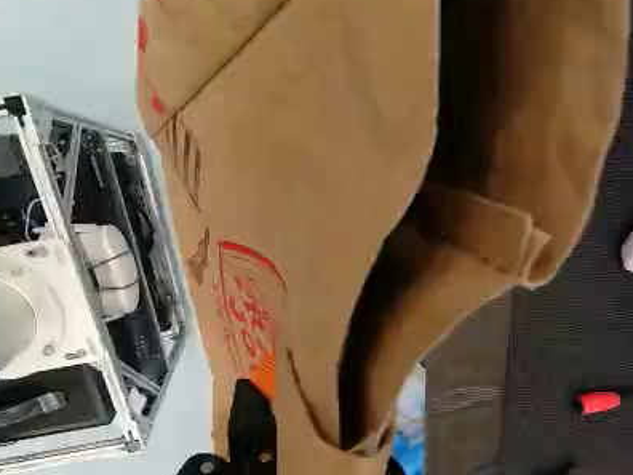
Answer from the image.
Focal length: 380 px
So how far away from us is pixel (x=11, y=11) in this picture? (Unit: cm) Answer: 91.5 centimetres
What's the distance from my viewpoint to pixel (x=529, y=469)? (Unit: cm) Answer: 58.6 centimetres
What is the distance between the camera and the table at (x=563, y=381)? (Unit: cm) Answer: 56.3 centimetres
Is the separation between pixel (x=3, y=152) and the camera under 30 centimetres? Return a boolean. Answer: False
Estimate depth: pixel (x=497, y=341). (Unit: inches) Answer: 21.1 inches
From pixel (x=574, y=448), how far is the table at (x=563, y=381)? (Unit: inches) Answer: 5.3 inches
